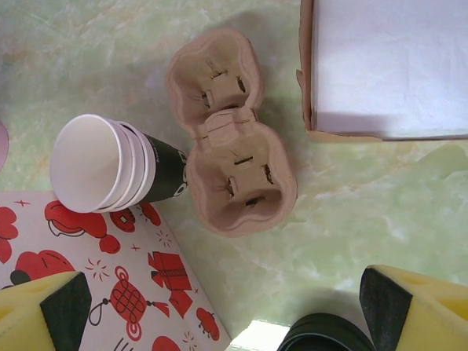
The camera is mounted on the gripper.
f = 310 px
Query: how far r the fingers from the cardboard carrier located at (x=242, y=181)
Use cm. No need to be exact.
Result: 25
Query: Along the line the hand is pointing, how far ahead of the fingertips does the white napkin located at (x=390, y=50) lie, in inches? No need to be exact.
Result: 9
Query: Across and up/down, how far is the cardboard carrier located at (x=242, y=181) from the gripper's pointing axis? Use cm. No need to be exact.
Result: right by 2, down by 9
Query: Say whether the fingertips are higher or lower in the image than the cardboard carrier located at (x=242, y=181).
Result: lower
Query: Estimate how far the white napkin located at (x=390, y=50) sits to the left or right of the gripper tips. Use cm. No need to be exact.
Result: right by 16
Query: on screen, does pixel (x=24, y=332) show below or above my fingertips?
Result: below
